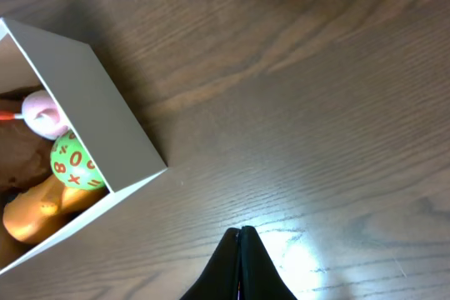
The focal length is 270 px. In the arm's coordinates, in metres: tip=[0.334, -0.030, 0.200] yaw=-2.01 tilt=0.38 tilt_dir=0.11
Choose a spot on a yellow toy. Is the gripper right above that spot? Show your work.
Yellow toy: at (37, 212)
Where the gripper would land: (278, 159)
Gap right in the picture ≈ -0.263 m
Gap up in the picture ≈ -0.059 m
Picture right, in the arm's axes = (cos(yaw), sin(yaw)) = (cos(-2.01), sin(-2.01)) = (-0.425, -0.905)
Picture up, in the arm's axes = (-sin(yaw), cos(yaw)) = (0.905, -0.425)
Move = gap right · picture right + gap up · picture up = -0.263 · (-0.425, -0.905) + (-0.059) · (0.905, -0.425) = (0.058, 0.263) m
Target = tip + move = (0.334, -0.030) + (0.058, 0.263) = (0.392, 0.233) m
Distance to move = √(0.058² + 0.263²) = 0.269 m
Lined up (within 0.02 m)? 0.269 ≥ 0.02, so no
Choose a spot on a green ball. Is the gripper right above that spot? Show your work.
Green ball: at (73, 167)
Where the gripper would land: (278, 159)
Gap right in the picture ≈ -0.192 m
Gap up in the picture ≈ -0.002 m
Picture right, in the arm's axes = (cos(yaw), sin(yaw)) = (cos(-2.01), sin(-2.01)) = (-0.425, -0.905)
Picture up, in the arm's axes = (-sin(yaw), cos(yaw)) = (0.905, -0.425)
Move = gap right · picture right + gap up · picture up = -0.192 · (-0.425, -0.905) + (-0.002) · (0.905, -0.425) = (0.080, 0.175) m
Target = tip + move = (0.334, -0.030) + (0.080, 0.175) = (0.414, 0.145) m
Distance to move = √(0.080² + 0.175²) = 0.192 m
Lined up (within 0.02 m)? 0.192 ≥ 0.02, so no
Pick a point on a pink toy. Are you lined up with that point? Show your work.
Pink toy: at (44, 117)
Where the gripper would land: (278, 159)
Gap right in the picture ≈ -0.253 m
Gap up in the picture ≈ 0.046 m
Picture right, in the arm's axes = (cos(yaw), sin(yaw)) = (cos(-2.01), sin(-2.01)) = (-0.425, -0.905)
Picture up, in the arm's axes = (-sin(yaw), cos(yaw)) = (0.905, -0.425)
Move = gap right · picture right + gap up · picture up = -0.253 · (-0.425, -0.905) + 0.046 · (0.905, -0.425) = (0.149, 0.209) m
Target = tip + move = (0.334, -0.030) + (0.149, 0.209) = (0.483, 0.179) m
Distance to move = √(0.149² + 0.209²) = 0.257 m
Lined up (within 0.02 m)? 0.257 ≥ 0.02, so no
